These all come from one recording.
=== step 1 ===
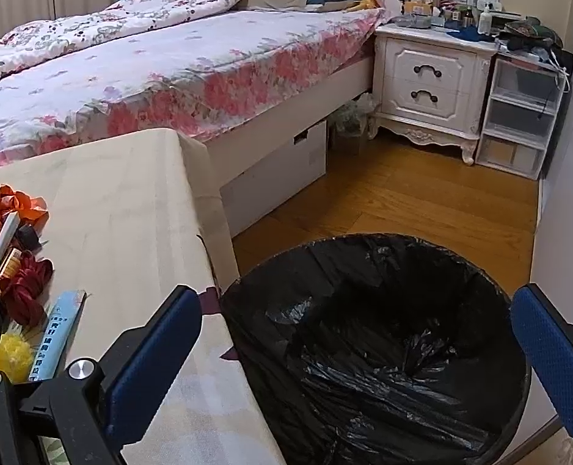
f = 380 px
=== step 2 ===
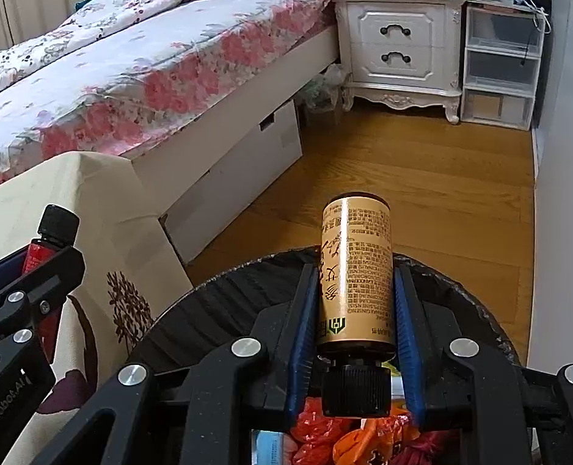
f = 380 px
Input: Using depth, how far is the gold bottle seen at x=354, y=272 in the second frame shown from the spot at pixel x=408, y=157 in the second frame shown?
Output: 1.29 meters
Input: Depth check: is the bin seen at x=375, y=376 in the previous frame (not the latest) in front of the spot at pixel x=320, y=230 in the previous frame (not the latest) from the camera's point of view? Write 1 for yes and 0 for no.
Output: 1
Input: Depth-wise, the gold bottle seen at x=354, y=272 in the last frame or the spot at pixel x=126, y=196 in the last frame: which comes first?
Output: the gold bottle seen at x=354, y=272 in the last frame
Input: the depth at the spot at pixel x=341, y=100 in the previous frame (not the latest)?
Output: 1.44 meters
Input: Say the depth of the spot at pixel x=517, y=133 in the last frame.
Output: 1.29 meters
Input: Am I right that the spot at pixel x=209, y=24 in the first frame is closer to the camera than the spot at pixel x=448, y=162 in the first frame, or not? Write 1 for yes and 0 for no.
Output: 1
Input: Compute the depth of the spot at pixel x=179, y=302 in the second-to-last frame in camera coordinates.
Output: 0.10 meters
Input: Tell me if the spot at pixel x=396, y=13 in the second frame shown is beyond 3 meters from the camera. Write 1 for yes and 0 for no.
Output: 0
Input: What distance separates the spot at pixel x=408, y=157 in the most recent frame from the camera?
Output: 1.30 meters
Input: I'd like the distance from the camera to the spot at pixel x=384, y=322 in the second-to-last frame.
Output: 0.39 meters
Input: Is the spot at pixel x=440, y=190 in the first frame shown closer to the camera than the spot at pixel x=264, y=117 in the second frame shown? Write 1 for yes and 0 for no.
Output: 0
